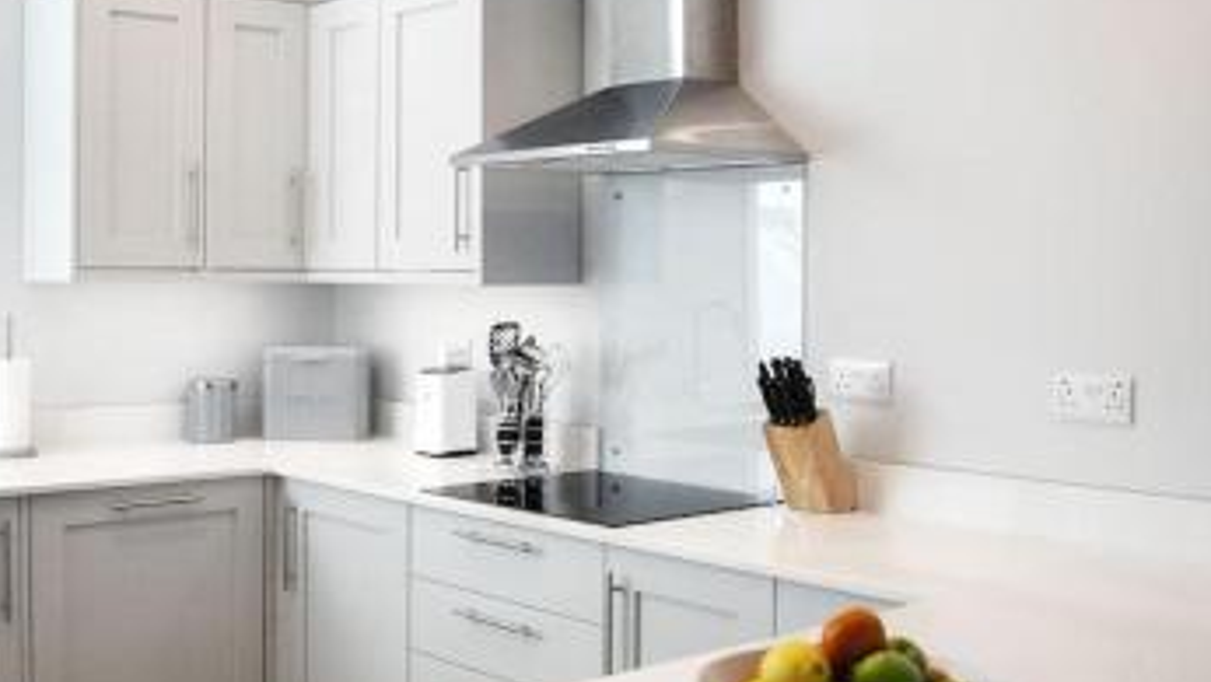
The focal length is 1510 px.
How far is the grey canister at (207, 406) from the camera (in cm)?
416.8
